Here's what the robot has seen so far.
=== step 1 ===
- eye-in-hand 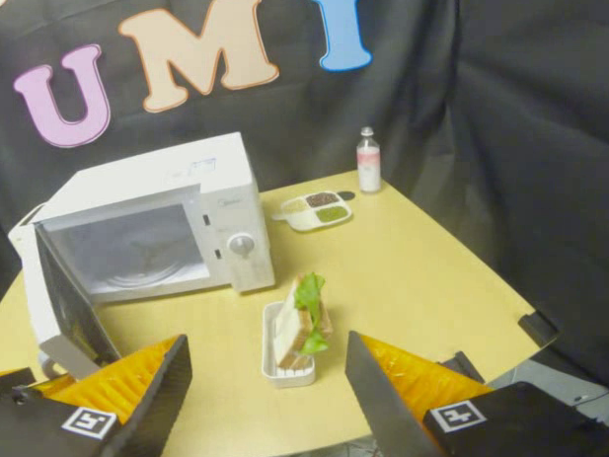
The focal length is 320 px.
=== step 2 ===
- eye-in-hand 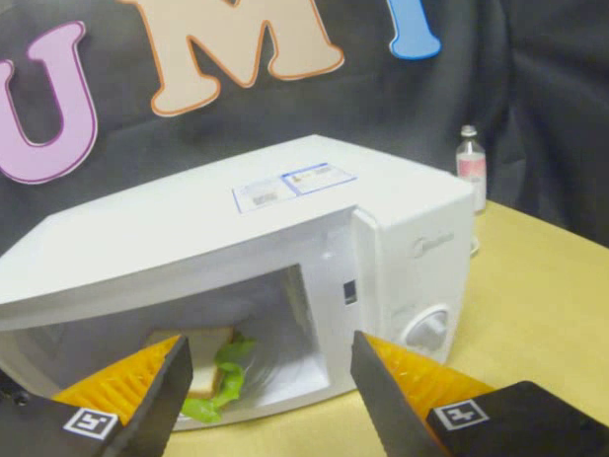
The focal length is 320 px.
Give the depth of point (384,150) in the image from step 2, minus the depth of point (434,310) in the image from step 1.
13.1 cm
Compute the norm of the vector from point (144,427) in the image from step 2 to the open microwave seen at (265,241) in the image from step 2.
About 13.2 cm
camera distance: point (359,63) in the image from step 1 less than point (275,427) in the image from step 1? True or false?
False
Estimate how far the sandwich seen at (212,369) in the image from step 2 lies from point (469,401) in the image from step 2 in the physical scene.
About 25.6 cm
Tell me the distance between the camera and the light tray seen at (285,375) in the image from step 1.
About 42.1 cm
